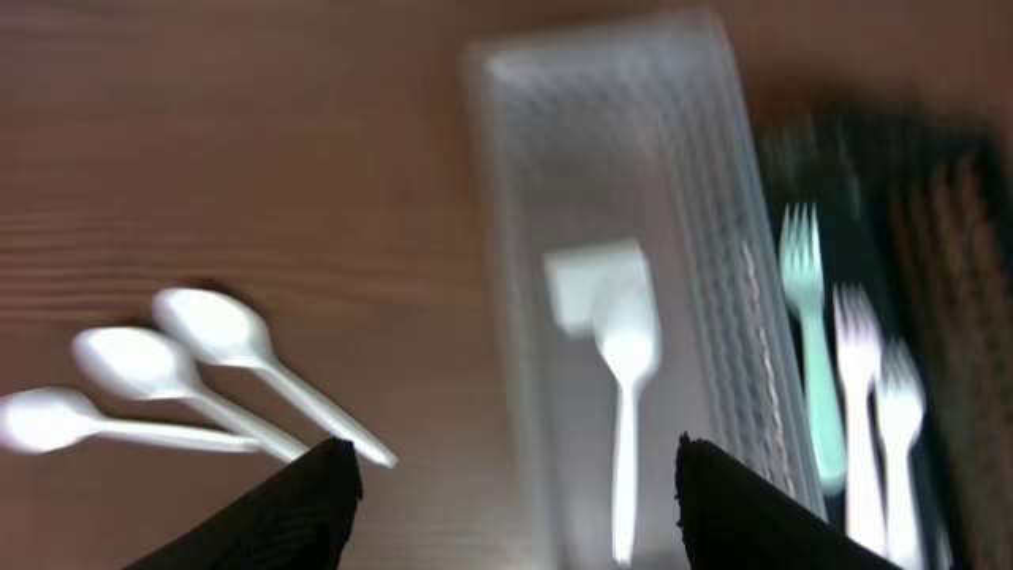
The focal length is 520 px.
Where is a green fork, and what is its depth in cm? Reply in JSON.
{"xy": [800, 228], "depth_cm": 32.2}
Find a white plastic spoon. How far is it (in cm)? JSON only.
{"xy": [51, 417], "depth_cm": 32.1}
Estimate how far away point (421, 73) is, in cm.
35.0
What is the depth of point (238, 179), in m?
0.342
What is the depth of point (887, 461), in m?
0.302
